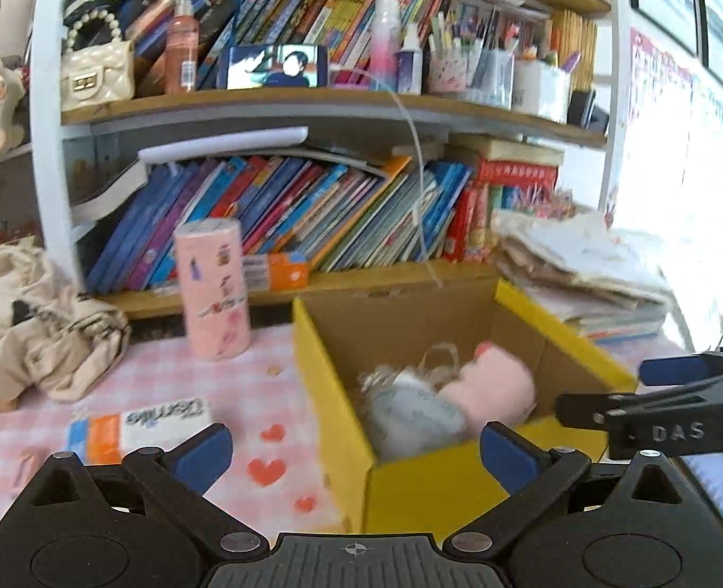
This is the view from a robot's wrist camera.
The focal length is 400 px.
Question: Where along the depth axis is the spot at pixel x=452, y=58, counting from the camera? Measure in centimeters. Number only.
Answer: 51.0

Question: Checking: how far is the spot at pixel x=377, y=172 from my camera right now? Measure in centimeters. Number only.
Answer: 59.7

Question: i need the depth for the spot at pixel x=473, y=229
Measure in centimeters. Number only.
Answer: 72.0

